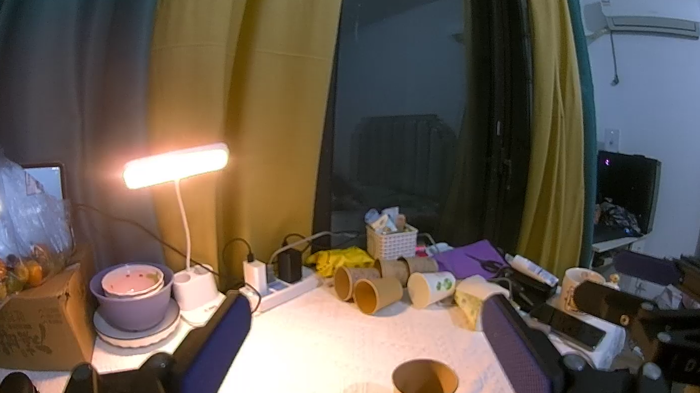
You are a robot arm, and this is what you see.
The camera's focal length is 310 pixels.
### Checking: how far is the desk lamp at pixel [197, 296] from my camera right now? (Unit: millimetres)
about 499 mm

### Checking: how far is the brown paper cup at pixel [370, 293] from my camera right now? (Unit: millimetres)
about 587 mm

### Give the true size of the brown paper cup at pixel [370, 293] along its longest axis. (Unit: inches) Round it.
about 4 in

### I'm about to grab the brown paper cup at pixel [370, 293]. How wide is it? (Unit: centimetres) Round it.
about 6 cm

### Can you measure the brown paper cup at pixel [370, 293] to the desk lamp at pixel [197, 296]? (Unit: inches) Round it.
about 13 in

